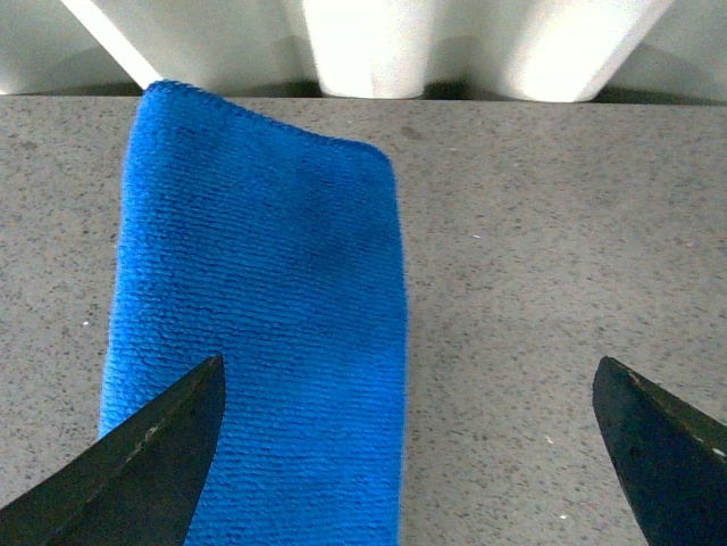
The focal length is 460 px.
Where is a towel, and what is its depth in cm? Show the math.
Position in the image: (261, 238)
Edge pixels: (112, 309), (406, 324)
Apparent span = √((406 − 112)² + (324 − 309)²) = 294 px
Real span ≈ 10.6 cm
Depth = focal length × real span / apparent span = 460 × 10.6 / 294 = 16.6 cm
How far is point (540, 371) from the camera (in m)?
0.294
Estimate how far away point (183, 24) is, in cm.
28.5
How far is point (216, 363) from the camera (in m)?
0.098
